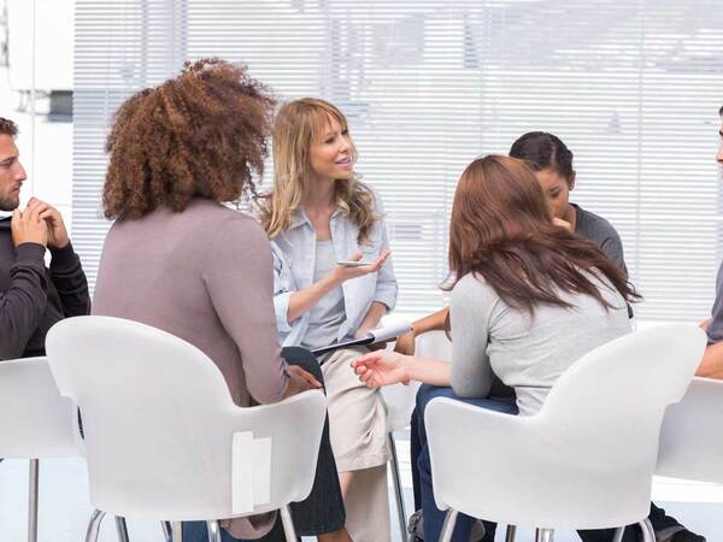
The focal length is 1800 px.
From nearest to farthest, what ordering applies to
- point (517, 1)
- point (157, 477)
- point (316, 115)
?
point (157, 477) < point (316, 115) < point (517, 1)

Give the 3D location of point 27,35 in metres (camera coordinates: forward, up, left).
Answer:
(8.03, 1.05, 1.49)

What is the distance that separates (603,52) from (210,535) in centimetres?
456

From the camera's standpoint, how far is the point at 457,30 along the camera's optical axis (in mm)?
7681

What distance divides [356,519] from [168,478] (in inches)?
69.4

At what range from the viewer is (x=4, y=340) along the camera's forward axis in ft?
13.1

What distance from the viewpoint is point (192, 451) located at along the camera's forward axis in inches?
129

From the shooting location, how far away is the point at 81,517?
19.9 ft

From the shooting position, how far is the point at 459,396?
391 cm

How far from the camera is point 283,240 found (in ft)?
16.5

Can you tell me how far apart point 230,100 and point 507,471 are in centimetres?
90

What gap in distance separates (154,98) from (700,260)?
4.50 metres

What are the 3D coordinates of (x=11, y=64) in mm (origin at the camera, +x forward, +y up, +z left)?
(8072, 926, 1569)

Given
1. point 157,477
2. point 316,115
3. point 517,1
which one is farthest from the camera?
point 517,1

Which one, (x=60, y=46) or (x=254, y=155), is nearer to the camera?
(x=254, y=155)

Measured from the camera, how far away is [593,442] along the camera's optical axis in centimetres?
338

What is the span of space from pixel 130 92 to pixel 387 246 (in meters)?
3.03

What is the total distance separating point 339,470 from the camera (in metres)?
4.74

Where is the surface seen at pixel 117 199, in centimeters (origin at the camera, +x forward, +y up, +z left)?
(347, 14, 47)

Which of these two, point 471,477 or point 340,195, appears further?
point 340,195

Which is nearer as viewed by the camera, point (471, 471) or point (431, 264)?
point (471, 471)

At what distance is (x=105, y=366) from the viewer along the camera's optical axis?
127 inches

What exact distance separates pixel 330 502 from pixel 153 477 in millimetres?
745
